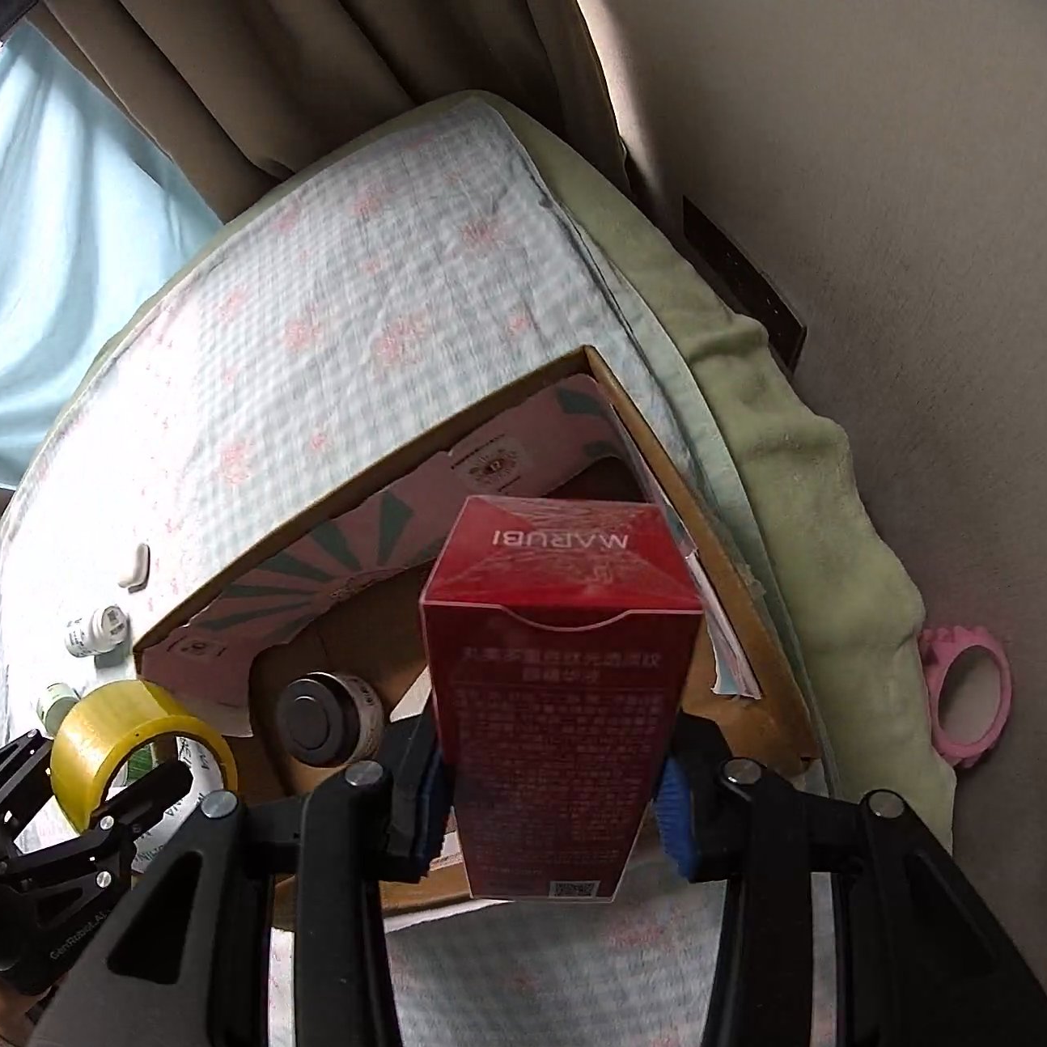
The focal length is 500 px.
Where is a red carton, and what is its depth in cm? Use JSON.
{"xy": [560, 688], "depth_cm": 7.4}
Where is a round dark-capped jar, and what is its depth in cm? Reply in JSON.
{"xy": [325, 717], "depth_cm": 23.7}
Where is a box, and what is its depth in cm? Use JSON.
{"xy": [742, 616], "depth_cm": 15.1}
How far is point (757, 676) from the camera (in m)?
0.154
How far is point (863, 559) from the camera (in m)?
0.240
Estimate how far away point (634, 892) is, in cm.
22.1
